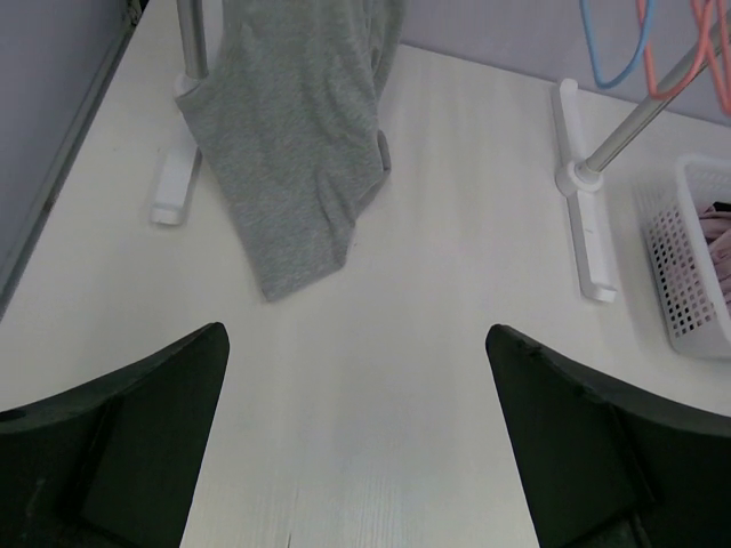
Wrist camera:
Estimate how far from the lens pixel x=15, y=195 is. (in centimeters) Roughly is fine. 45 cm
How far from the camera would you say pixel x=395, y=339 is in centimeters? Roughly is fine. 47 cm
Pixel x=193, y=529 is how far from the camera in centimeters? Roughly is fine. 36 cm
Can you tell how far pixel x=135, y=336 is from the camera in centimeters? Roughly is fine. 42 cm
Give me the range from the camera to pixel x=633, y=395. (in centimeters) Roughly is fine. 9 cm
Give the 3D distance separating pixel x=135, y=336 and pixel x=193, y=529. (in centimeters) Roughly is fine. 18 cm
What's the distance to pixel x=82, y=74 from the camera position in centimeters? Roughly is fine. 54 cm
